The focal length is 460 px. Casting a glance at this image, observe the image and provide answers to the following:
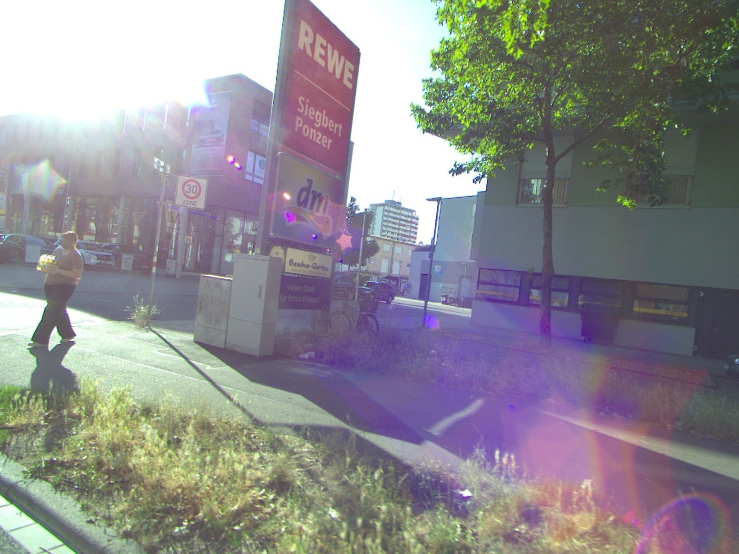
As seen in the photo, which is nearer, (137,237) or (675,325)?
(675,325)

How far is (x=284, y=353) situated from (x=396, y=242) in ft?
225

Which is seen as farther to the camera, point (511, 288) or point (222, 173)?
point (222, 173)

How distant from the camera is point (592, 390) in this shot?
20.6 ft

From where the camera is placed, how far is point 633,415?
562 centimetres

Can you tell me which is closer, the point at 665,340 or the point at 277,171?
the point at 277,171

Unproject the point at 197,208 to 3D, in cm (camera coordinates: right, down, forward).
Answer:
(-341, -131, 903)

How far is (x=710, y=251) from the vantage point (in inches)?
632

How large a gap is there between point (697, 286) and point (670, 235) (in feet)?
6.42

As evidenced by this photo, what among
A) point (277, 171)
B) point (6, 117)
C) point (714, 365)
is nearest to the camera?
point (277, 171)

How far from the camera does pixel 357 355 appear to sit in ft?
23.8

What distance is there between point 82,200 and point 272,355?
40.6 metres

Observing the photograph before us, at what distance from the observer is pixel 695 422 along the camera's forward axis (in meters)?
5.45

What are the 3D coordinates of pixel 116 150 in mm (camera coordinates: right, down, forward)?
(-19541, -9390, 35215)

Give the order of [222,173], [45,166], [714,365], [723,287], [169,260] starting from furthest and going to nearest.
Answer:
1. [45,166]
2. [169,260]
3. [222,173]
4. [723,287]
5. [714,365]

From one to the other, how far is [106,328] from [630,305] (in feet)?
56.2

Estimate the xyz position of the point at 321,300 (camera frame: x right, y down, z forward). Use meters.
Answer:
(-1.01, 0.47, 9.40)

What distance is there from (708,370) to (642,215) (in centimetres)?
636

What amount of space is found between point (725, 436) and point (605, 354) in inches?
380

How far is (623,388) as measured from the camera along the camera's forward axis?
690cm

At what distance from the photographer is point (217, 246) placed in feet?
116

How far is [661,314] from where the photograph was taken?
16.7 meters

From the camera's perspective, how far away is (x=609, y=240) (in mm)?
17693
